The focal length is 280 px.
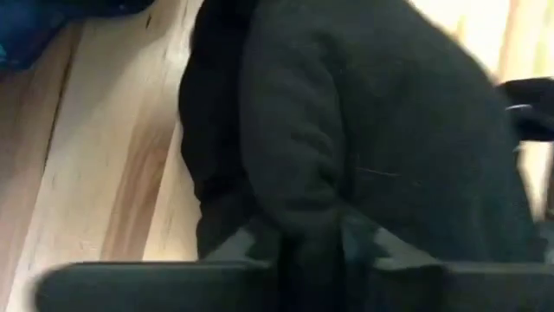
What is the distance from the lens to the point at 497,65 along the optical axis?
22.4 cm

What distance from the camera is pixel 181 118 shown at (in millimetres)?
129

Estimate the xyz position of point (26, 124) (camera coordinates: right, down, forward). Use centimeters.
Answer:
(-10.1, -1.4, 11.1)

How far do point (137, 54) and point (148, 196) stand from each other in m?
0.064

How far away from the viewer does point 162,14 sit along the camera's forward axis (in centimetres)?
12.9

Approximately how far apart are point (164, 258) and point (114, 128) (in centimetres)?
6.4

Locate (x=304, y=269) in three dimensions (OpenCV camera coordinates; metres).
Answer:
(0.007, 0.032, 0.080)

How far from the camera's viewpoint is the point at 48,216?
0.375ft

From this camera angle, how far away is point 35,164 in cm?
11.2

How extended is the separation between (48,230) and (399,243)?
0.133 m

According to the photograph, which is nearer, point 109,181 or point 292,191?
point 292,191

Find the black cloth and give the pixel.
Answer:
(363, 148)

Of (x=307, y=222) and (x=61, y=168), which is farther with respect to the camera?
(x=61, y=168)

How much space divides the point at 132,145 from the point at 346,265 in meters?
0.104

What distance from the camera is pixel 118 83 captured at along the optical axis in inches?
4.82

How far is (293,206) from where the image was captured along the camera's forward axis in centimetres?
8.6

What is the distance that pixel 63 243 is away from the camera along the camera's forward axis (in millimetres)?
117
